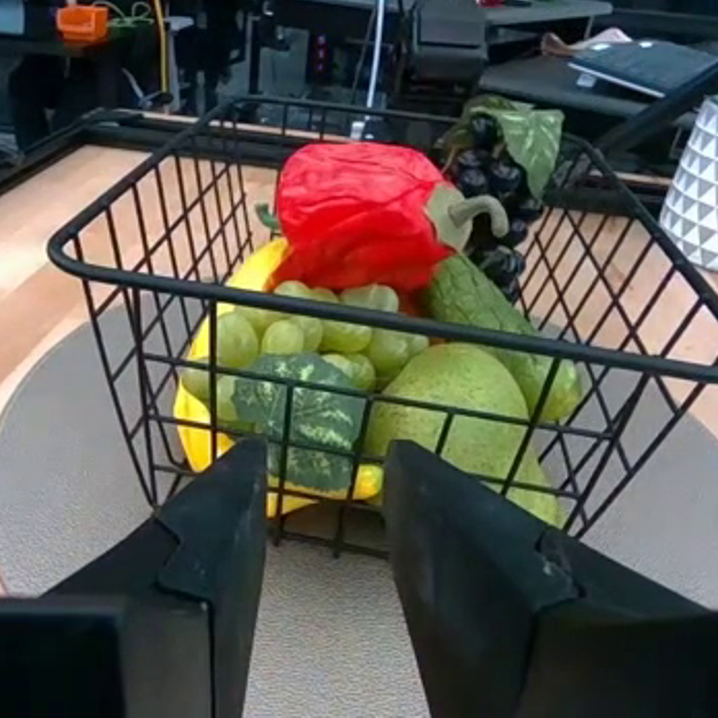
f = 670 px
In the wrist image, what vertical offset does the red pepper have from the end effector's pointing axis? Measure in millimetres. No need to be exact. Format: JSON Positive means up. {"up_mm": 12}
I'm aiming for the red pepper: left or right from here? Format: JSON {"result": "right"}
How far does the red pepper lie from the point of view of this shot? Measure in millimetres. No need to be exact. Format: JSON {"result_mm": 300}
